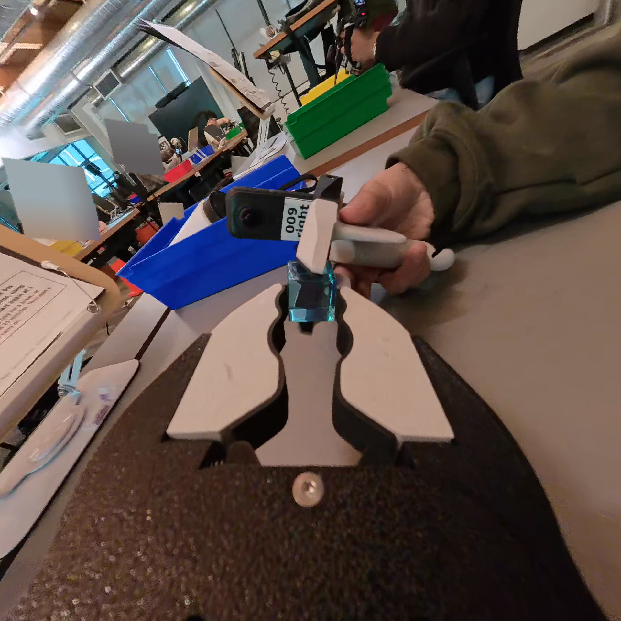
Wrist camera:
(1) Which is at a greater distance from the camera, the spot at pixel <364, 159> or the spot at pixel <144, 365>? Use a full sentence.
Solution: Measured from the camera, the farther of the spot at pixel <364, 159> and the spot at pixel <144, 365> is the spot at pixel <364, 159>.
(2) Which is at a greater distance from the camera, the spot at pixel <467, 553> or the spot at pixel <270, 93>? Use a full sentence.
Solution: Measured from the camera, the farther of the spot at pixel <467, 553> and the spot at pixel <270, 93> is the spot at pixel <270, 93>.
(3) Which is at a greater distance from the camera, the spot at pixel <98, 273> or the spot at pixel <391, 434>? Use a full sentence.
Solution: Measured from the camera, the farther of the spot at pixel <98, 273> and the spot at pixel <391, 434> is the spot at pixel <98, 273>.
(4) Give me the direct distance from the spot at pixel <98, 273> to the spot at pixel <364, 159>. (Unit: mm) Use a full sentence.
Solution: The actual distance between the spot at pixel <98, 273> and the spot at pixel <364, 159> is close to 537 mm.
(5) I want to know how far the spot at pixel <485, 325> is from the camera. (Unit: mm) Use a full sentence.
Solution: The camera's distance to the spot at pixel <485, 325> comes out to 189 mm.
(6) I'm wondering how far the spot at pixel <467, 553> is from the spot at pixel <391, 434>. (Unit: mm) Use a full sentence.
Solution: The straight-line distance between the spot at pixel <391, 434> and the spot at pixel <467, 553> is 23 mm.
